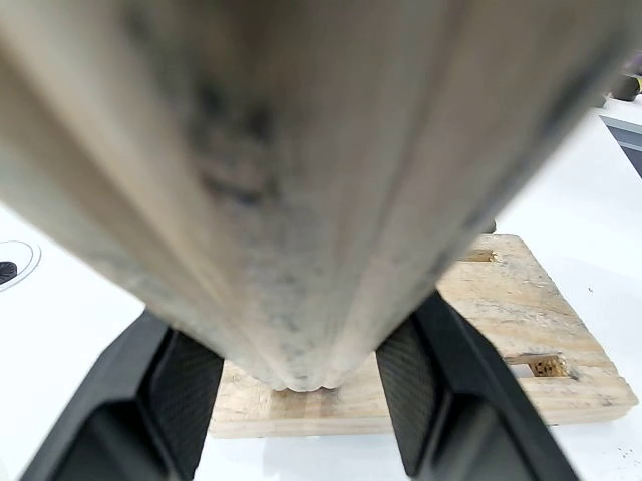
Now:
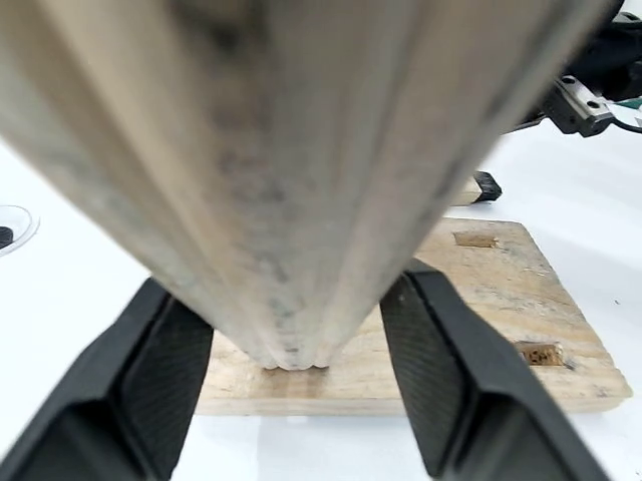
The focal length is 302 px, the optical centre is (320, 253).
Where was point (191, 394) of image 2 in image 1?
on the gripper
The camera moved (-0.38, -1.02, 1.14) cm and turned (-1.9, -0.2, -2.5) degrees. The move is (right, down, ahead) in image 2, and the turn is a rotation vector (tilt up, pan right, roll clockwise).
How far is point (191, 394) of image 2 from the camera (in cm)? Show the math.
Match in image 1: it moves with the camera, so can't triangulate
Depth ≈ 7.3 cm
